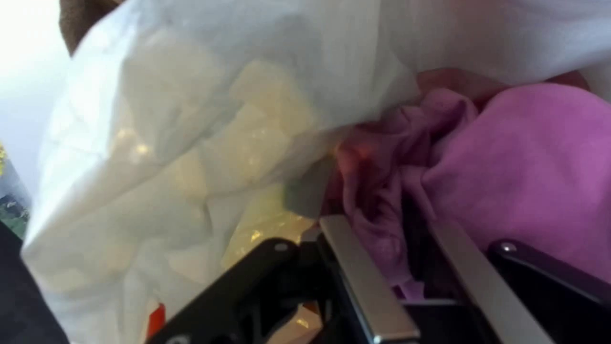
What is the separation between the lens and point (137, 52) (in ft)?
0.368

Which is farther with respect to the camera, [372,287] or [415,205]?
[415,205]

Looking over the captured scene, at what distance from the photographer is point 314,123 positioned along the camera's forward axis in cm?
14.4

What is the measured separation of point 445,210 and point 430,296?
35mm

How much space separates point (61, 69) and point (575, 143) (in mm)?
354

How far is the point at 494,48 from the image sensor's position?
0.540 feet

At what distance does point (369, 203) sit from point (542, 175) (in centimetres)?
6.8

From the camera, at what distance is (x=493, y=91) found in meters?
0.178

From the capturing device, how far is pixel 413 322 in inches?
2.92

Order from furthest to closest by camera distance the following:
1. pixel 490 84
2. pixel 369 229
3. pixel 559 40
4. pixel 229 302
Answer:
1. pixel 490 84
2. pixel 559 40
3. pixel 369 229
4. pixel 229 302

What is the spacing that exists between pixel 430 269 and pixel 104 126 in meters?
0.124

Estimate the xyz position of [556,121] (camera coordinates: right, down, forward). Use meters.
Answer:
(0.103, -0.022, 0.144)

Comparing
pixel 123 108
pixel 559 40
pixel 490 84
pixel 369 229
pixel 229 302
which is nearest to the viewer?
pixel 229 302

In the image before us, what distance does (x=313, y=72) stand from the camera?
0.445 feet

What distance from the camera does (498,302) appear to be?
3.33 inches

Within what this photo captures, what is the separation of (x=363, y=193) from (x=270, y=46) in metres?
0.068

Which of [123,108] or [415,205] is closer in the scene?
[123,108]

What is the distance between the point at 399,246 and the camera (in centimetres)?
13.7

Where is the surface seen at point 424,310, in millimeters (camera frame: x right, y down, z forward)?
(29, 34, 87)

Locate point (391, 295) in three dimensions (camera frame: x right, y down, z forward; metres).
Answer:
(0.021, 0.030, 0.086)

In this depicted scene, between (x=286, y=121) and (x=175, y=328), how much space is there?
85 mm

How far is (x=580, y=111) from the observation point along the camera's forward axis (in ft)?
0.467

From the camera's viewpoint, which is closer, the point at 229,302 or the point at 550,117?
the point at 229,302
